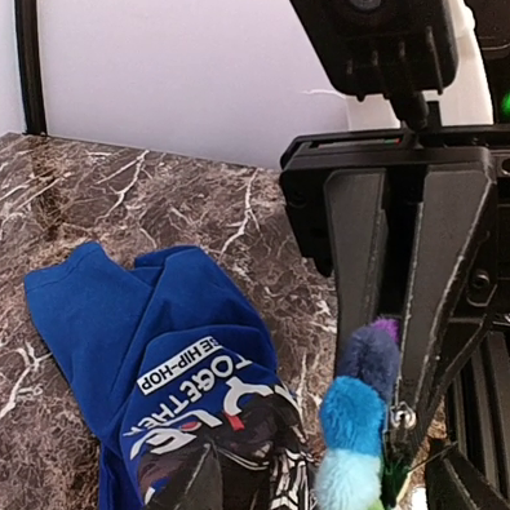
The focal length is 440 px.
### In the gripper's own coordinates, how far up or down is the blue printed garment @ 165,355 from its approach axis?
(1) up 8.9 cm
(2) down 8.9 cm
(2) down 8.9 cm

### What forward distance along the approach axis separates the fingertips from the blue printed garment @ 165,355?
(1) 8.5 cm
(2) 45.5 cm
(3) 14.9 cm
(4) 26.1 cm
(3) 14.9 cm

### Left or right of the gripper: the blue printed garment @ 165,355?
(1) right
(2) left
(2) left

